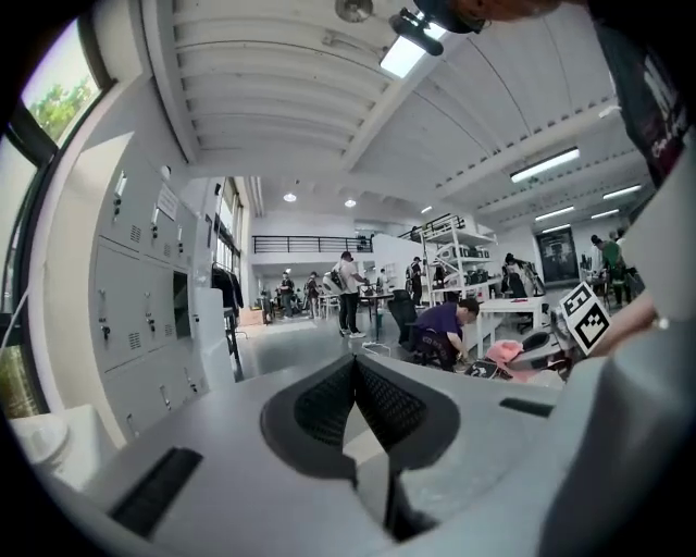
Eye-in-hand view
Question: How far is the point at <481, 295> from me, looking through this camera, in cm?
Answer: Looks like 242.4cm.

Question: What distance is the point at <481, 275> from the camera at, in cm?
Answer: Looks like 246.5cm.

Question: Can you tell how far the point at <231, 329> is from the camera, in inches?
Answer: 78.3in or so.

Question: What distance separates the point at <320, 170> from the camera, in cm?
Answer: It's about 180.4cm away.

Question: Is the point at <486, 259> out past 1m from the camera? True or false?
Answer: True

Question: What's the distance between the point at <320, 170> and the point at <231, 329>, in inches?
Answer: I'd say 97.2in.

